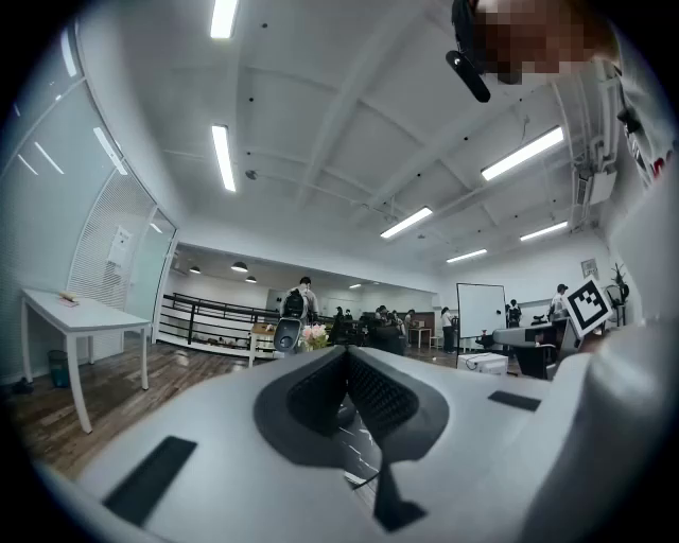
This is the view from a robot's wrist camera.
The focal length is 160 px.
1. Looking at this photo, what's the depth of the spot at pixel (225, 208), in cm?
Depth: 311.9 centimetres.
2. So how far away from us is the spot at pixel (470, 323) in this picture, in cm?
Somewhere near 211.0 centimetres.
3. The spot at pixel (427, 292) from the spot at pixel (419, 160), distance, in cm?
Roughly 444.7 centimetres in a straight line.
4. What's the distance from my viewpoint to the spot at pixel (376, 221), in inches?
I'd estimate 162.4 inches.
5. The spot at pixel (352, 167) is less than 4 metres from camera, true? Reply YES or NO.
YES
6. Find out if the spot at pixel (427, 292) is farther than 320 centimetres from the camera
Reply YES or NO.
YES
